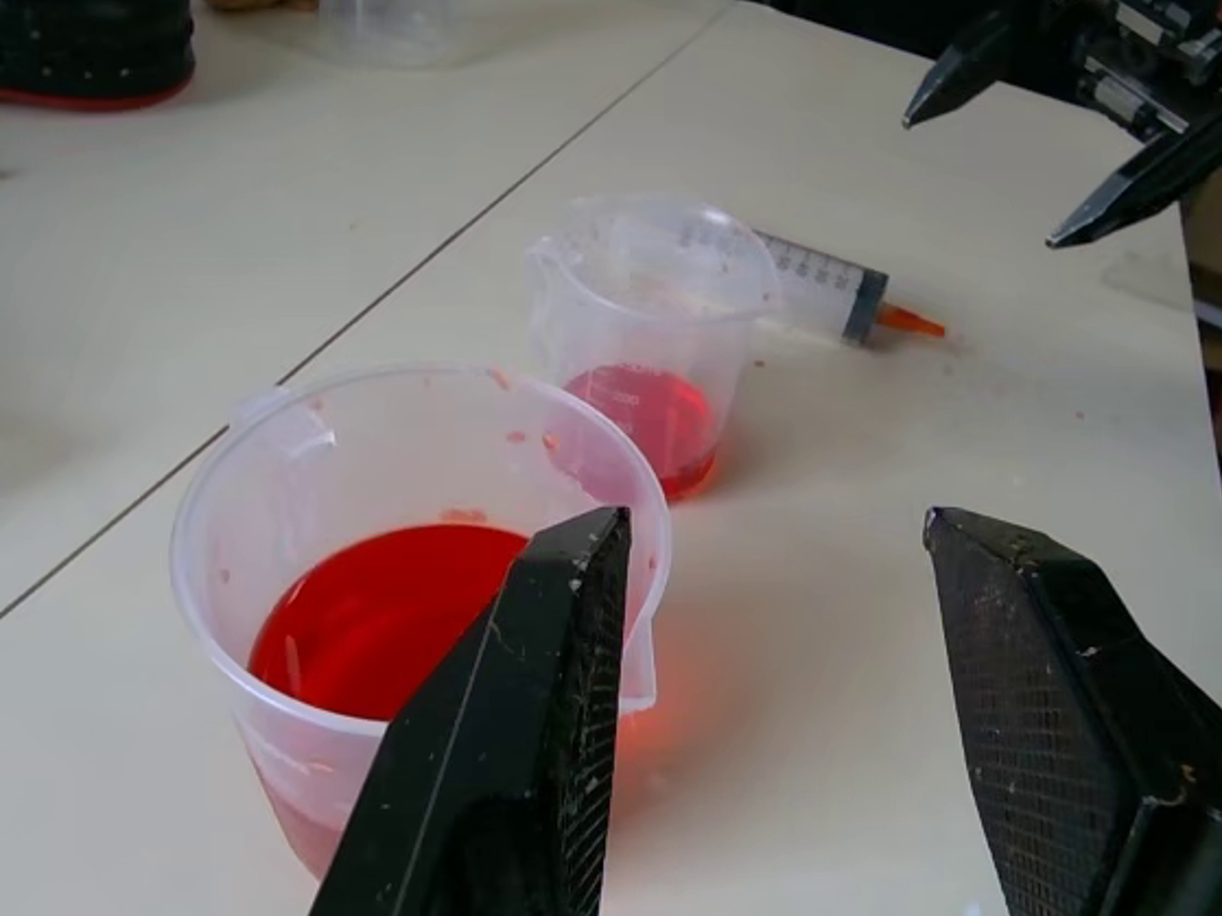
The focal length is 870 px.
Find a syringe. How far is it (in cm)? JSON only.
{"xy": [833, 298], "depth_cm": 39.6}
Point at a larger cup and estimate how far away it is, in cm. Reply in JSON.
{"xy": [659, 287], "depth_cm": 33.1}
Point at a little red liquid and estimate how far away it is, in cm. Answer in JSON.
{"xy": [659, 407], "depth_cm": 29.8}
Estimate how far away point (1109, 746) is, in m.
0.061
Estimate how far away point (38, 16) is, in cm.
39.7
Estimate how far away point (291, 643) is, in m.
0.205
